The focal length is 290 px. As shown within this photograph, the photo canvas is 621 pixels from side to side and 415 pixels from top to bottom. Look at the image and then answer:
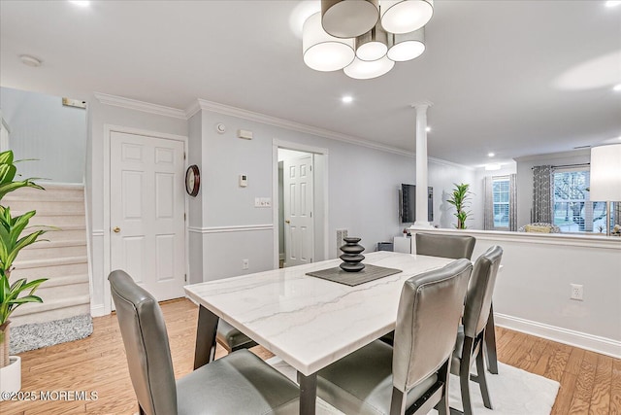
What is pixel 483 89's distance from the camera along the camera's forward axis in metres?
3.01

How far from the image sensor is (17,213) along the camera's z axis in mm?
3352

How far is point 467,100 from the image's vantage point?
130 inches

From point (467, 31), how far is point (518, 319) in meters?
2.49

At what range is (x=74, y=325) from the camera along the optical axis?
2734mm

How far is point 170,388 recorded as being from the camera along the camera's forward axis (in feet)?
2.74

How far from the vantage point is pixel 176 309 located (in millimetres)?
3244

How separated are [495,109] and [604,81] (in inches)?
38.3

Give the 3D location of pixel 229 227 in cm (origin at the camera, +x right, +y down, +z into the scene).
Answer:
(-97, 24, 350)

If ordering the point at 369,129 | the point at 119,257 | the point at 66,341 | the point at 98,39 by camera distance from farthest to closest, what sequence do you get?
the point at 369,129 > the point at 119,257 > the point at 66,341 > the point at 98,39

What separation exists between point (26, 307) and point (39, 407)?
151 centimetres

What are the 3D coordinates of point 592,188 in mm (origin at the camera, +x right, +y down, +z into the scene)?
(2178, -150, 2256)

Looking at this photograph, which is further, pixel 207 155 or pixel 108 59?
pixel 207 155

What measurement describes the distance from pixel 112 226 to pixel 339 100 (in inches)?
112

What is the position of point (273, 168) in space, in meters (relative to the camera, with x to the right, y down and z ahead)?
(-0.50, -0.52, 3.92)

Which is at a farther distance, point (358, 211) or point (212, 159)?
point (358, 211)

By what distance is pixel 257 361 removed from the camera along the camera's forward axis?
1223mm

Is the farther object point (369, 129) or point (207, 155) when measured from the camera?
point (369, 129)

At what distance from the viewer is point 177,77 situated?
8.73 ft

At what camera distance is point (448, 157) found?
706 cm

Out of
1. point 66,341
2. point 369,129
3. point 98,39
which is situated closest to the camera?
point 98,39

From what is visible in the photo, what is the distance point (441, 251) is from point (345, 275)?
118cm

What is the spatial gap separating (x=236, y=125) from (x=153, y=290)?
85.5 inches
